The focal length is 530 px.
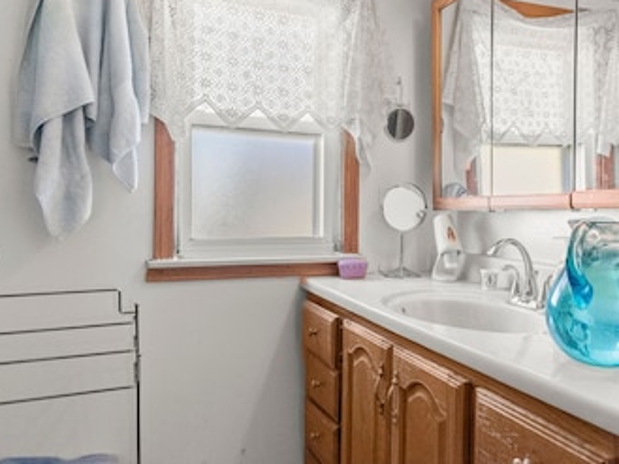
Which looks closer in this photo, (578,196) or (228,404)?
(578,196)

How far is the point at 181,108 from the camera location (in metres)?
1.71

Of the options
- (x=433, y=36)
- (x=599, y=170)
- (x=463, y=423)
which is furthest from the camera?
(x=433, y=36)

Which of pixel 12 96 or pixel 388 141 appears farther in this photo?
pixel 388 141

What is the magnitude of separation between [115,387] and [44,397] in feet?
0.65

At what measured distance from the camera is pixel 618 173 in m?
1.25

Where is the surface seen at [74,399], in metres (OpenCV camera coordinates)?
(-0.74, 0.53, 1.72)

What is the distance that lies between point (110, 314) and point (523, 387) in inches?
52.1

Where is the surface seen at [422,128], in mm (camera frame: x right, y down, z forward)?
(456, -413, 2089)

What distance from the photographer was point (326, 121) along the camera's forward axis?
6.19 feet

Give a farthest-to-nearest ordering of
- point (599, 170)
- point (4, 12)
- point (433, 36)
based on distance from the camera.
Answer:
1. point (433, 36)
2. point (4, 12)
3. point (599, 170)

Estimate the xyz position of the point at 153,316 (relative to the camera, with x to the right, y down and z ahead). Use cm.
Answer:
(-51, 28, 178)

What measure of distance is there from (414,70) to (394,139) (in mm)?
292

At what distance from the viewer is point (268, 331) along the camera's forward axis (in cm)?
192

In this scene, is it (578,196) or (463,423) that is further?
(578,196)

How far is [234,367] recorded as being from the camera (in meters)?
1.89

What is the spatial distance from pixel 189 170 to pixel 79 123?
15.6 inches

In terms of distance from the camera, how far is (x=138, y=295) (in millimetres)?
1768

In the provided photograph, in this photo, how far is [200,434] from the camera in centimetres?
185

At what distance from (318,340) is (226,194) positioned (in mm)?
617

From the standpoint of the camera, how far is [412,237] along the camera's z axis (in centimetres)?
210

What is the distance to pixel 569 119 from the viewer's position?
4.63 feet

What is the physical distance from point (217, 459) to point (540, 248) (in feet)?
4.31
